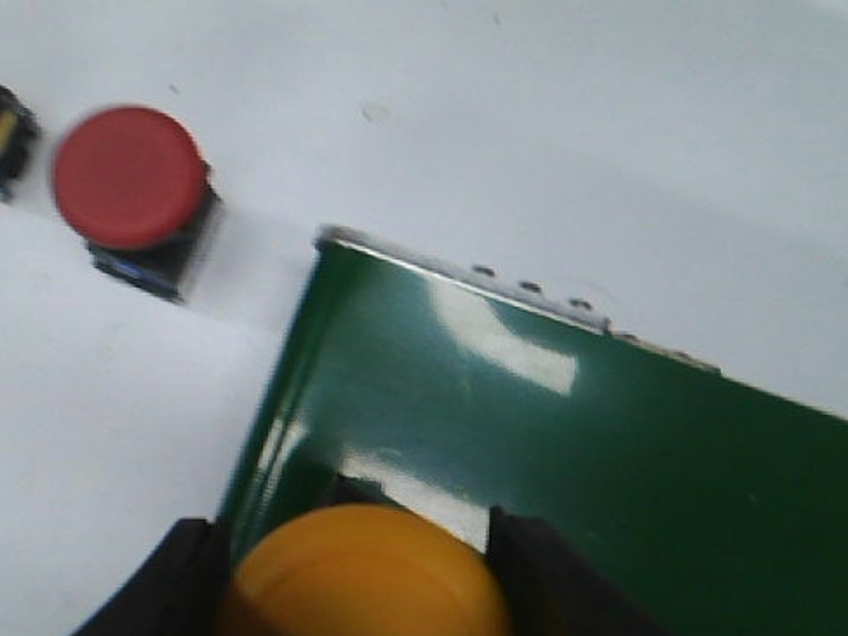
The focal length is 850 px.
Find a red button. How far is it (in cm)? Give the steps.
Location: (131, 169)
Edge pixels: (76, 229), (180, 124)
Span in pixels = sqrt((180 - 76)**2 + (229 - 124)**2) = 148 px
Physical span ~ 3.8 cm
Distance = focal length * physical span / span in pixels = 850 * 3.8 / 148 = 21.8 cm
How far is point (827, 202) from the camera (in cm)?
30.8
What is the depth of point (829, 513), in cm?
22.4
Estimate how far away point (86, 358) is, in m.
0.285
